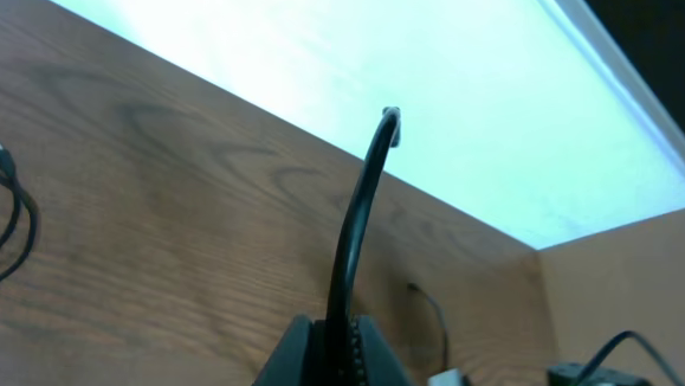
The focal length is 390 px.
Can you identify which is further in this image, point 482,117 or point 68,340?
point 482,117

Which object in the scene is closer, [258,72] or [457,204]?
[258,72]

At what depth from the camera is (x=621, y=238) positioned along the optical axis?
884mm

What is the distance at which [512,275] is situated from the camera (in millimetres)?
894

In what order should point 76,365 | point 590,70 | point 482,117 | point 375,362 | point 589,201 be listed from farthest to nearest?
point 589,201 → point 482,117 → point 590,70 → point 76,365 → point 375,362

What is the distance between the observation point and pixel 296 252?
1.726 feet

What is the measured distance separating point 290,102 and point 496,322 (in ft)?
1.943

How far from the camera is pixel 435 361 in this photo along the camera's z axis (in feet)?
2.045

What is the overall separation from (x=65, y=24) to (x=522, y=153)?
68.5cm

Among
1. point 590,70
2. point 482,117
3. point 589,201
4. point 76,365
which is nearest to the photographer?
point 76,365

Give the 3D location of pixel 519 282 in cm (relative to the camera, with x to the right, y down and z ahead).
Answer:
(41.6, 21.0, 90.3)

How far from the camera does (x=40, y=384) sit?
30.7 centimetres

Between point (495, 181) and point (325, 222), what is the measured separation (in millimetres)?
368

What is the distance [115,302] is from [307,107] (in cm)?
35.9

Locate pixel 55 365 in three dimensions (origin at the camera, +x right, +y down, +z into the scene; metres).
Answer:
(-0.247, 0.148, 0.318)

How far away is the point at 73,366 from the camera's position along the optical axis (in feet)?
1.068

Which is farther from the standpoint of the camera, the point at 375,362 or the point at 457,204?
the point at 457,204

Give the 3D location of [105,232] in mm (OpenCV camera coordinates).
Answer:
(-240, 40, 382)

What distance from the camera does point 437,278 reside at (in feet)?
2.313

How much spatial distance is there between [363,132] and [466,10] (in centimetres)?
24.0

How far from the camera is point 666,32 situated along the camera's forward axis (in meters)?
0.555

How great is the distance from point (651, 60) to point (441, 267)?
1.503ft

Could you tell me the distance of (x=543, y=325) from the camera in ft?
2.957
